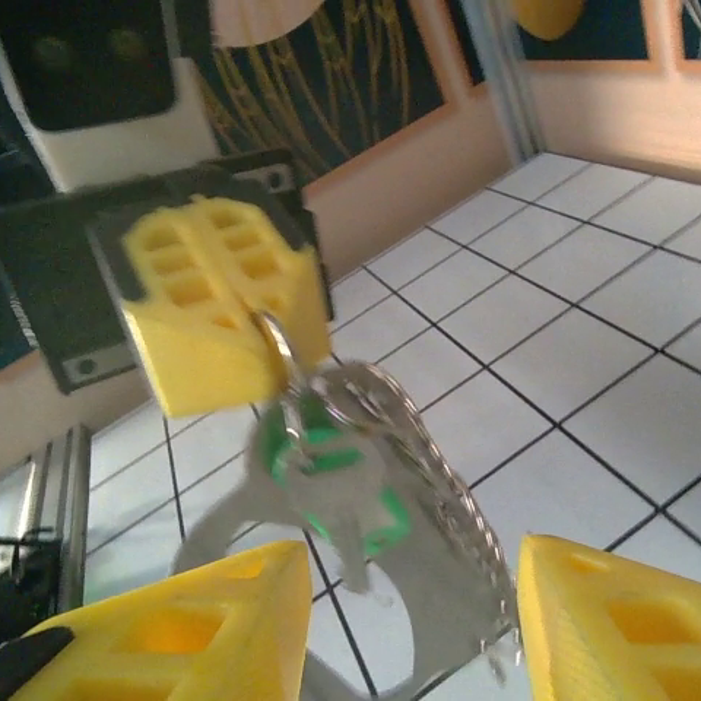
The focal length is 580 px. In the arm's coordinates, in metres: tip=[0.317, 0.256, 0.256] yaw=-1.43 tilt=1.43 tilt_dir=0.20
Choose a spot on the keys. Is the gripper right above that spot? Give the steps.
Keys: pixel (317, 468)
Spot straight below the gripper: below the image
Gap right in the image ≈ -0.028 m
Gap up in the image ≈ 0.040 m
Image right, in the arm's axes = (cos(yaw), sin(yaw)) = (cos(-1.43), sin(-1.43)) = (0.140, -0.990)
Image up, in the arm's axes = (-sin(yaw), cos(yaw)) = (0.990, 0.140)
Move = gap right · image right + gap up · image up = -0.028 · (0.140, -0.990) + 0.040 · (0.990, 0.140) = (0.036, 0.033) m
Target = tip + move = (0.317, 0.256) + (0.036, 0.033) = (0.353, 0.289) m
Distance to move = √(0.036² + 0.033²) = 0.049 m
Lined up (within 0.02 m)? 0.049 ≥ 0.02, so no
